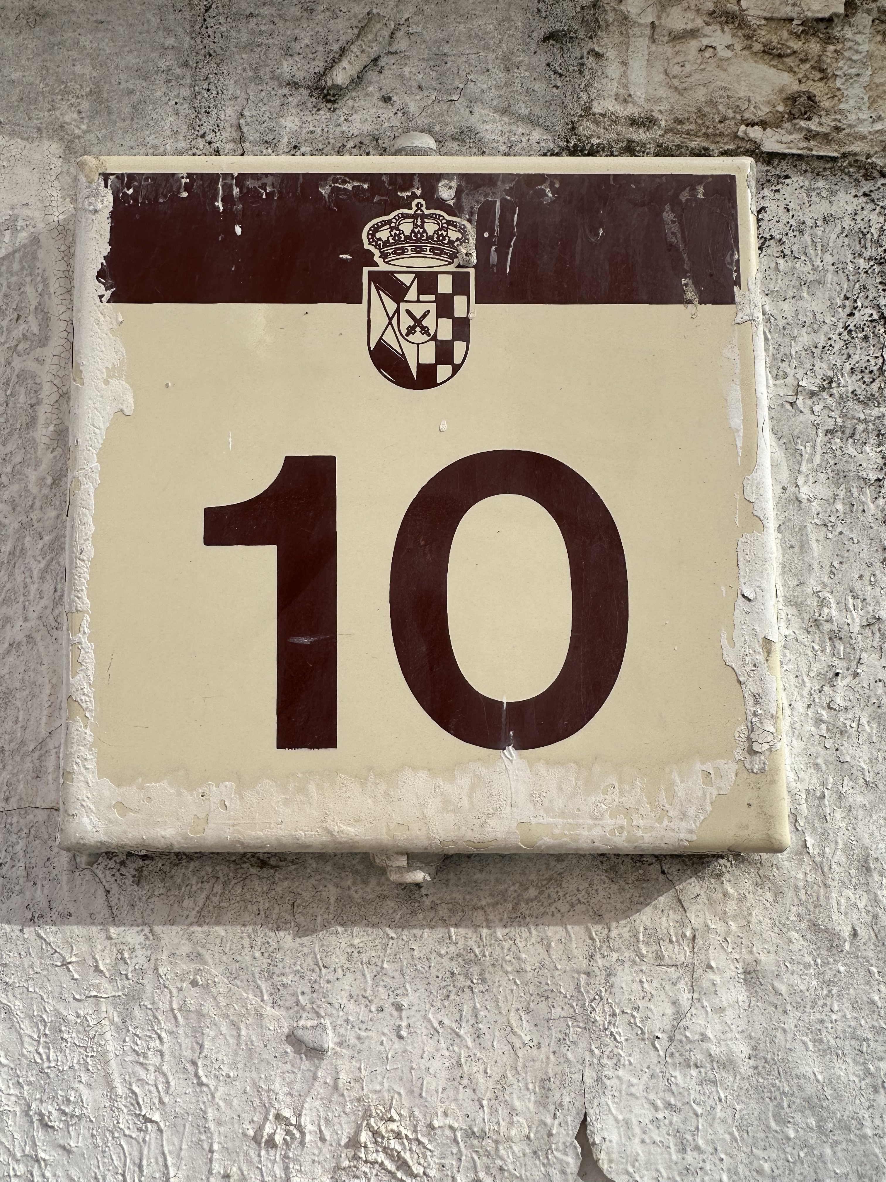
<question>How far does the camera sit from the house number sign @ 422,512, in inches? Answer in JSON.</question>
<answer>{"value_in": 10}</answer>
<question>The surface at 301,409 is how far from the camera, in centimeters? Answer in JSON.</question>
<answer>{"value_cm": 26}</answer>
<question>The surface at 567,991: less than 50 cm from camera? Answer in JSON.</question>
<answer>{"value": true}</answer>
